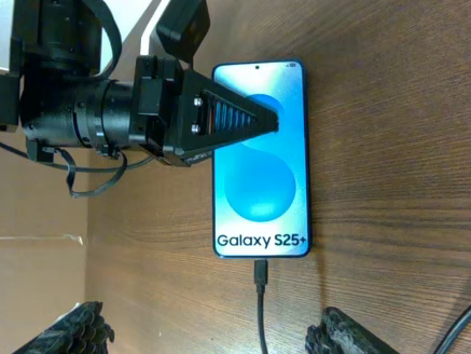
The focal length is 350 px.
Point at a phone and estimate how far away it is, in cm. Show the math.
Position in the image: (262, 212)
Endpoints: (259, 63), (262, 257)
Apparent size = sqrt((262 - 259)^2 + (257 - 63)^2) = 194 px
Physical size: about 15.5 cm
Depth = focal length * physical size / apparent size = 350 * 15.5 / 194 = 28.0 cm
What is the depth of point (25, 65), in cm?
26.3
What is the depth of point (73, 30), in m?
0.262
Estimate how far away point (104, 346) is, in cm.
9.7
